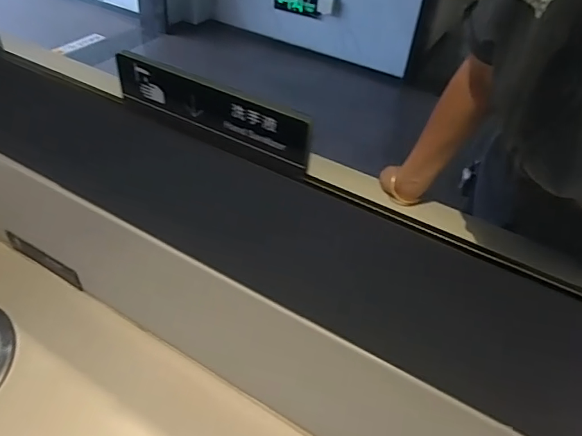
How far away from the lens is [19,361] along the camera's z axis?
0.59 m

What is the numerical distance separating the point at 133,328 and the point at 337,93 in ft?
7.40

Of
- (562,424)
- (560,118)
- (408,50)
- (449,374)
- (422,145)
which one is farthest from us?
(408,50)

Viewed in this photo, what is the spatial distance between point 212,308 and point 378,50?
2.24 m

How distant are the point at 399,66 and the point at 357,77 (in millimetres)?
251

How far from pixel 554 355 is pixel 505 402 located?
0.07 metres

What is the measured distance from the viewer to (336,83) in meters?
2.66

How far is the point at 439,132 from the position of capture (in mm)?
782

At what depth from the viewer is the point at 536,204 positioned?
804 mm

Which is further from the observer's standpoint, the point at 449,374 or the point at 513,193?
the point at 513,193

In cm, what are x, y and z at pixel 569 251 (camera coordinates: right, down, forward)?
(43.7, 5.1, 76.8)

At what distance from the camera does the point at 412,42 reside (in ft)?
7.75

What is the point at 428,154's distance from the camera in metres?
0.80

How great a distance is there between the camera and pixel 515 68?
63.2 centimetres

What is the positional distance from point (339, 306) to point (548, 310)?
0.21m

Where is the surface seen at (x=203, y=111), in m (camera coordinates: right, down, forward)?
(-0.057, -0.070, 0.308)

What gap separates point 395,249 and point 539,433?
0.719 ft

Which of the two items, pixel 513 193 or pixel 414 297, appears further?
pixel 513 193

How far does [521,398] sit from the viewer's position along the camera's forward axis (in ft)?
1.61

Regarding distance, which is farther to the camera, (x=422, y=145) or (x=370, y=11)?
(x=370, y=11)

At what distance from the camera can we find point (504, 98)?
66.7cm

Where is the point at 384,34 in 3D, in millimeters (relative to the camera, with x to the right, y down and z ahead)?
(476, -935, 2410)

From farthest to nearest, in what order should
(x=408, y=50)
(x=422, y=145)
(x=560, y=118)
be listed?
(x=408, y=50) > (x=422, y=145) > (x=560, y=118)
